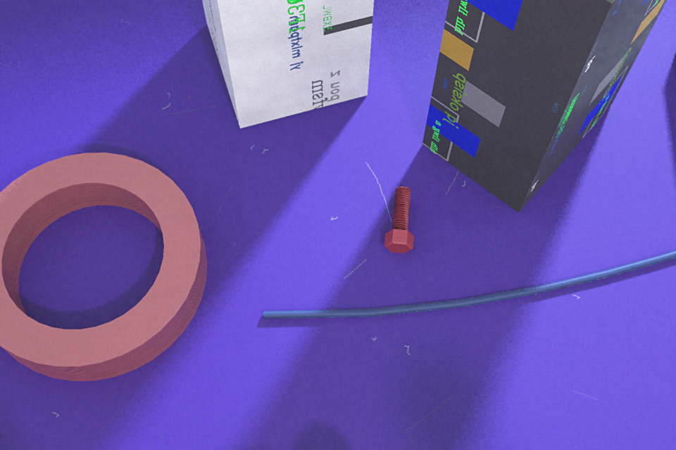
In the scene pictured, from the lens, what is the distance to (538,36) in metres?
0.329

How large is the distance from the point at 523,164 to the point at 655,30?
156 mm

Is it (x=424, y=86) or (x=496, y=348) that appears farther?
(x=424, y=86)

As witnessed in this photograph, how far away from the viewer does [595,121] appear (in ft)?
1.497

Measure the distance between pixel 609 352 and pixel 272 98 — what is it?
8.32 inches

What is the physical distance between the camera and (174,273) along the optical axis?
395 millimetres

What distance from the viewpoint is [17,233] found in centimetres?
41.0

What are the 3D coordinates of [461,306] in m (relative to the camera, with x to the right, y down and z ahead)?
(0.060, 0.040, 0.412)

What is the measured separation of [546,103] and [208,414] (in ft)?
0.674

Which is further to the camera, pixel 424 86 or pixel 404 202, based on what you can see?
pixel 424 86

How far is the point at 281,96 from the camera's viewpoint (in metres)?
0.443

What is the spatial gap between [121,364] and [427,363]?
14.2 cm

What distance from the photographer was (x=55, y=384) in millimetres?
396

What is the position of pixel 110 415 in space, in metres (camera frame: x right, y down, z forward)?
(-0.105, 0.088, 0.390)

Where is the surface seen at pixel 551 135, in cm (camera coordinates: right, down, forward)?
(9.3, -3.9, 36.9)

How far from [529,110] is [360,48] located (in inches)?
4.01

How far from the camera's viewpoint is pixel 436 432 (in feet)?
1.271

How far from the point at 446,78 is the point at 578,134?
0.282ft

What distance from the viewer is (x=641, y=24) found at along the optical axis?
374 mm

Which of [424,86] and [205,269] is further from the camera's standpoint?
[424,86]

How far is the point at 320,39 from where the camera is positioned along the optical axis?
1.350ft
